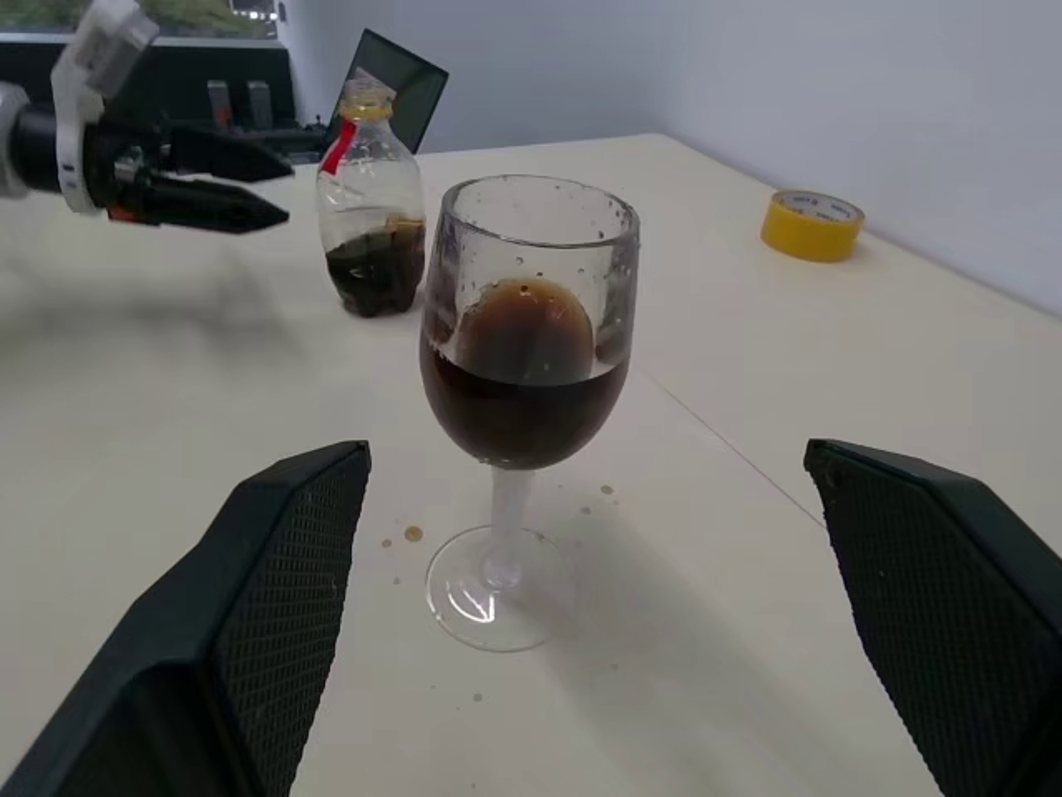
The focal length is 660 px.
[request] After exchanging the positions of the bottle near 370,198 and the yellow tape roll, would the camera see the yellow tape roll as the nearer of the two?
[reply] Yes
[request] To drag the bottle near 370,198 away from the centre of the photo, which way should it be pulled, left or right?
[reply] Left
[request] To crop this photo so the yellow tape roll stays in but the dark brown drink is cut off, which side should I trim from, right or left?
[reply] Left
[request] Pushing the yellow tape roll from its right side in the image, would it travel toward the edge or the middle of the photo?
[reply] The middle
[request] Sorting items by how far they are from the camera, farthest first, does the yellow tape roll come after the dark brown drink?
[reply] No
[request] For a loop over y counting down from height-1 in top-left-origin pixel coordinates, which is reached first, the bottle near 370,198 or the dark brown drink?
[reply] The dark brown drink
